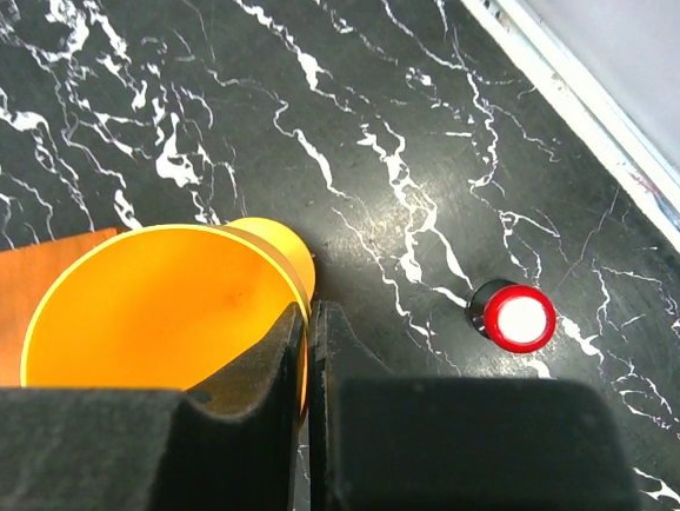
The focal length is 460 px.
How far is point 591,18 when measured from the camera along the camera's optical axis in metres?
0.29

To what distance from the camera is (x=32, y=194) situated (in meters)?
0.37

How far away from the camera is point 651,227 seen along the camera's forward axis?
29.6cm

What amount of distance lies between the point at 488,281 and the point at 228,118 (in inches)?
8.63

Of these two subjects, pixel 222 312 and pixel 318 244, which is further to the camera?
pixel 318 244

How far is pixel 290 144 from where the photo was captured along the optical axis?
33.6 cm

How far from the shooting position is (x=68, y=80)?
1.208ft

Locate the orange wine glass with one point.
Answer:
(158,302)

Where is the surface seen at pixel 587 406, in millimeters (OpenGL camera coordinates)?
(18, -11, -33)

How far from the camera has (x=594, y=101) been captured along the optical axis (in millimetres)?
312

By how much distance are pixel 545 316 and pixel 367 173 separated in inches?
6.03

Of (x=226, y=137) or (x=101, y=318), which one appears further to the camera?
(x=226, y=137)

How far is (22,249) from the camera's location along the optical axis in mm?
348

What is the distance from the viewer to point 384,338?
32.0 centimetres

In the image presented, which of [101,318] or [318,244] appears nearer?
[101,318]

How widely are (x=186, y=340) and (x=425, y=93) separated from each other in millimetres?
235

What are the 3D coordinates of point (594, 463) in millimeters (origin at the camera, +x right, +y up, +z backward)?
(17, -14, -31)

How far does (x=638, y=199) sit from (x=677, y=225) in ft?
0.10
